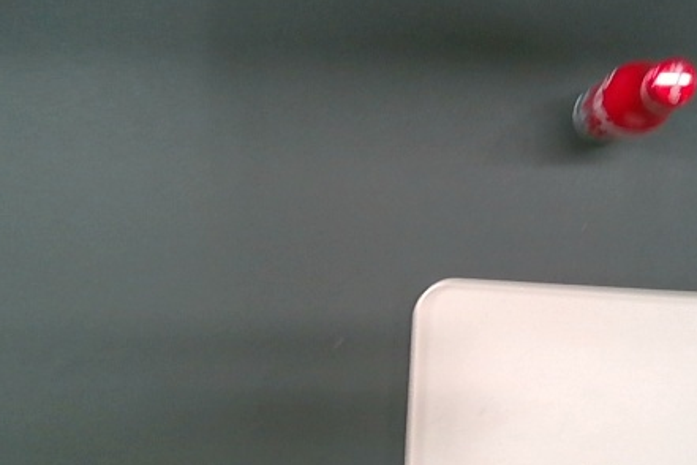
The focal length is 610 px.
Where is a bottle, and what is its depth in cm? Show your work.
Position in the image: (636, 98)
Edges: (629, 62), (640, 132)
Span in pixels = √((640 − 629)² + (132 − 62)²) = 71 px
Real span ≈ 4.9 cm
Distance from the camera = focal length × real span / span in pixels = 610 × 4.9 / 71 = 42.1 cm
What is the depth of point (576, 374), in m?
0.578
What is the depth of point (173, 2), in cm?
53.3
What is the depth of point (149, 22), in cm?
53.5
